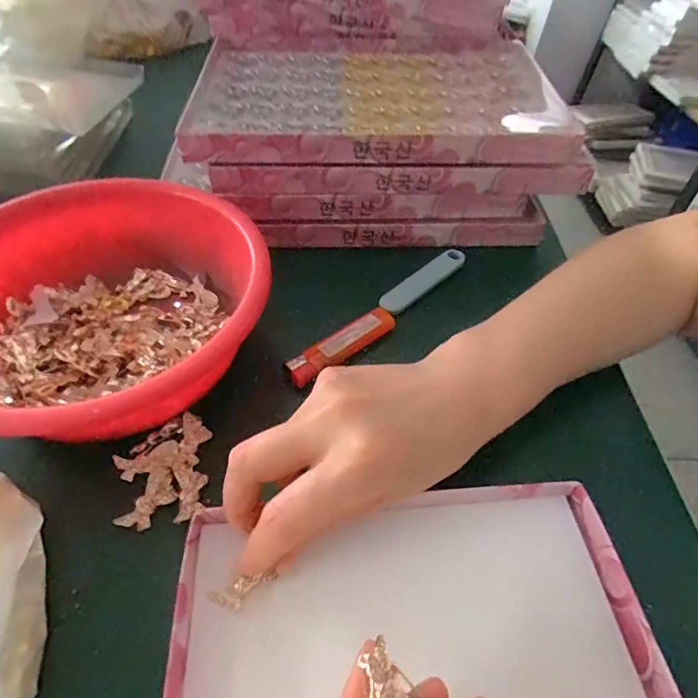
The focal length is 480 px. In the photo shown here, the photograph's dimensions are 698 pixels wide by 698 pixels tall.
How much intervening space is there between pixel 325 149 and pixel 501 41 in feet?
0.844

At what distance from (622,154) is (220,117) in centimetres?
240.6

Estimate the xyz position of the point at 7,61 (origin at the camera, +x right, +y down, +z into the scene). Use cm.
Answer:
(-38.6, -32.4, 53.8)

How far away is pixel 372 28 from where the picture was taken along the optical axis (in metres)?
0.449

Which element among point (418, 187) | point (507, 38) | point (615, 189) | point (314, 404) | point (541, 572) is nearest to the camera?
point (314, 404)

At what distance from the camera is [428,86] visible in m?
0.417

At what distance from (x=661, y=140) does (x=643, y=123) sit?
0.549 feet

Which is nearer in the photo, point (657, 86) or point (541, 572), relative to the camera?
point (541, 572)

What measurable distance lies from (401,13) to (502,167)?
0.202 metres

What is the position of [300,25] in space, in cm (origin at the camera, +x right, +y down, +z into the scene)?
(-4.5, -30.3, 44.6)

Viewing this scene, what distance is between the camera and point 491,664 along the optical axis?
0.205 meters

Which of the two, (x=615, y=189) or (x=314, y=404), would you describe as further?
(x=615, y=189)

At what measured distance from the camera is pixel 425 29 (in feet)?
1.471

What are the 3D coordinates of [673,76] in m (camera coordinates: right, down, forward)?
(1.180, -0.991, 1.734)

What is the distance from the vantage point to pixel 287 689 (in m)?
0.192

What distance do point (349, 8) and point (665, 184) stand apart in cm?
166.2

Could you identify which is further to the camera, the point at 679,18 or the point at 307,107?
the point at 679,18

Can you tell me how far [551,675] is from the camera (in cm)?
20.4

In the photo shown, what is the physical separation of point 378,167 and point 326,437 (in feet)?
0.766

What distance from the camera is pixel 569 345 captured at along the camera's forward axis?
0.285 m

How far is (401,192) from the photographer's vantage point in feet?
1.192

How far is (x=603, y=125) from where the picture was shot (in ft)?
6.780

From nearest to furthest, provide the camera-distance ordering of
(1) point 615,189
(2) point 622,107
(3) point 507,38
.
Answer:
1. (3) point 507,38
2. (1) point 615,189
3. (2) point 622,107
